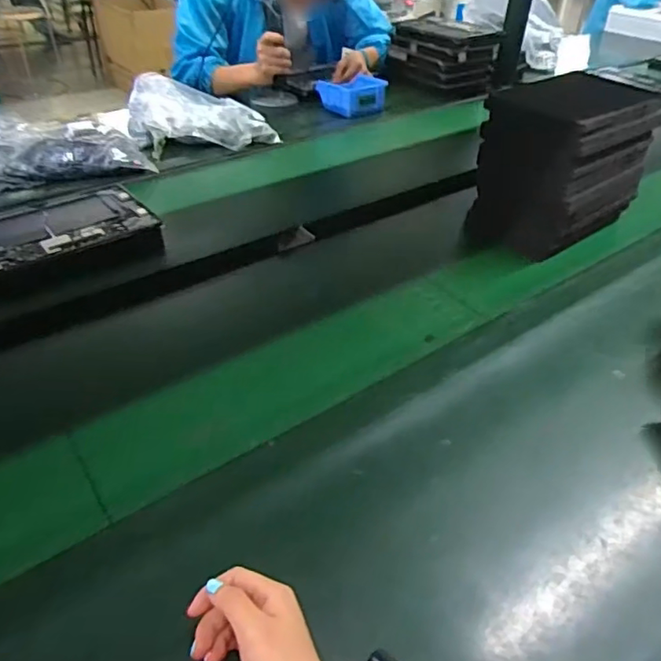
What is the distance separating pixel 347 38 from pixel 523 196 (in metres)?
0.954

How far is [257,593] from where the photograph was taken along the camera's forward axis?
1.283ft

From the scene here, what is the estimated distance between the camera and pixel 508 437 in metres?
0.571

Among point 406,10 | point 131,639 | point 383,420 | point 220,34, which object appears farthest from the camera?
point 406,10

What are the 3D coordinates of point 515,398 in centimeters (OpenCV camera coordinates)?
(20.2, 7.5, 61.0)

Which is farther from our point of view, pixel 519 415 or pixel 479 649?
pixel 519 415

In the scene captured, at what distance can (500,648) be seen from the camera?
438mm

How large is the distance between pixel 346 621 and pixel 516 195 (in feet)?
2.032

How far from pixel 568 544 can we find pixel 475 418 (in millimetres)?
143

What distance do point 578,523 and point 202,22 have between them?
4.098ft

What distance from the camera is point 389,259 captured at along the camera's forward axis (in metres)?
0.948

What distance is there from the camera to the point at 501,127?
2.613 feet

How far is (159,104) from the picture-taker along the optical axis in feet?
3.413

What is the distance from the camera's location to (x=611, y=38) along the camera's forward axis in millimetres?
2053

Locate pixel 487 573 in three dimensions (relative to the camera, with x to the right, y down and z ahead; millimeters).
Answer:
(135, 209, 481)

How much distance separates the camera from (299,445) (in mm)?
551

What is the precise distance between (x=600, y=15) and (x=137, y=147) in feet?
6.616

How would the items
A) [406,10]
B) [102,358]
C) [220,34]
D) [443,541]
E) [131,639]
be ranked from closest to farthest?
[131,639]
[443,541]
[102,358]
[220,34]
[406,10]

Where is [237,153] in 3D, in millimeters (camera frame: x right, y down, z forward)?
(-186, -355, 1129)

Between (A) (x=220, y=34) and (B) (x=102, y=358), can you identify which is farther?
(A) (x=220, y=34)

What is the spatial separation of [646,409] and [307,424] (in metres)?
0.385

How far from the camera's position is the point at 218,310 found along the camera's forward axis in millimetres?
786

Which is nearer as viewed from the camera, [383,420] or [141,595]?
[141,595]
